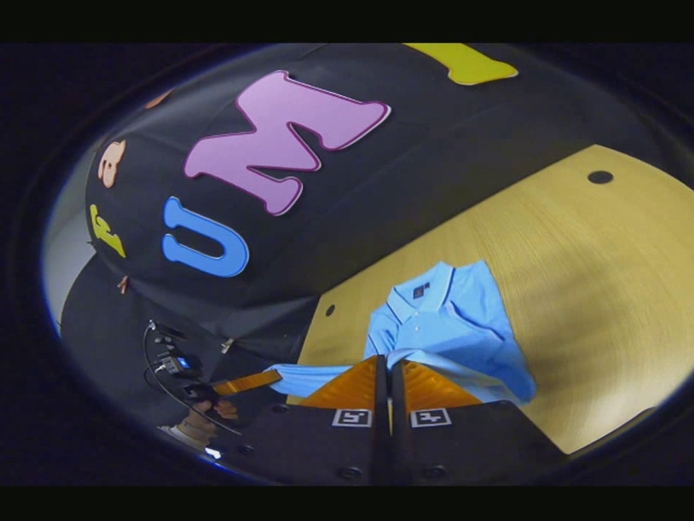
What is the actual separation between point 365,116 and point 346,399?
437 mm

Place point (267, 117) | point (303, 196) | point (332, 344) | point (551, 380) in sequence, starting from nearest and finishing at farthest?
point (551, 380)
point (267, 117)
point (303, 196)
point (332, 344)

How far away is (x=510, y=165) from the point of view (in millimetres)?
391

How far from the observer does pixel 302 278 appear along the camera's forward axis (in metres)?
0.750

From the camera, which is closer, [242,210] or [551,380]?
[551,380]

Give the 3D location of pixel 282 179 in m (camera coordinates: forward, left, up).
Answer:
(0.438, 0.139, 0.188)

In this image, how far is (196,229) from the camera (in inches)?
20.79

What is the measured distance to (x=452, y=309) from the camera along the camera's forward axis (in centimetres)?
35.4

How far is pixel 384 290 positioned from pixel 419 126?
1.526 feet

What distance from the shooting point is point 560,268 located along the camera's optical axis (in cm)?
22.6

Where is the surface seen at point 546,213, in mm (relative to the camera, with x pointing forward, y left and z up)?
(299, -360, 104)

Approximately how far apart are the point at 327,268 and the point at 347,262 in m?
0.071

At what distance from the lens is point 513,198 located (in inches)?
15.81

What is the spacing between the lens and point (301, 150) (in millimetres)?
388

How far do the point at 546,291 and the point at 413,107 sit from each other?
410mm

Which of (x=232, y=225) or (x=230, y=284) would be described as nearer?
(x=232, y=225)

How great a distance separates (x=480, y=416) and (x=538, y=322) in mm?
264

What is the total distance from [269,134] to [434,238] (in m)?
0.489

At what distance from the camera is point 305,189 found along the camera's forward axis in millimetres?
469

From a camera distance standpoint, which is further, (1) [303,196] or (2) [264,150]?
(1) [303,196]

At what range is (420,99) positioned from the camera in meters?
0.299

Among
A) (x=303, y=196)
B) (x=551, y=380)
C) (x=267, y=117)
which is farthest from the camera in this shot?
(x=303, y=196)

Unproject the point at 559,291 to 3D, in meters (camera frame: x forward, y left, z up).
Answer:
(0.210, -0.285, -0.047)
